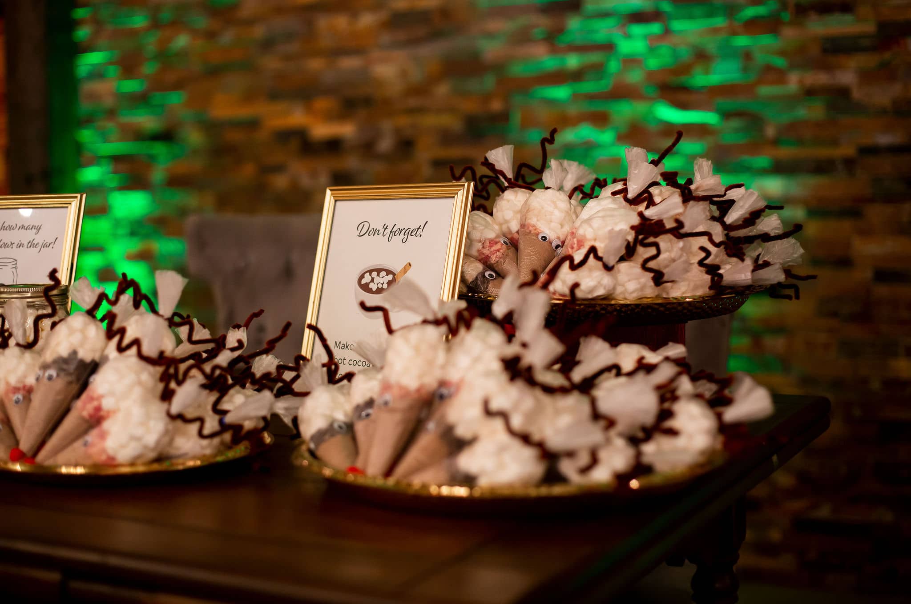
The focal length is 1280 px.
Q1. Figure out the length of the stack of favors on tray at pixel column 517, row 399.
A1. Roughly 315 mm at its longest.

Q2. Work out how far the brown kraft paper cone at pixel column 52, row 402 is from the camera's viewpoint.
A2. 950 mm.

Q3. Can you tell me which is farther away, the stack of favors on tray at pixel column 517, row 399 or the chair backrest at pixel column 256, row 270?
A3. The chair backrest.

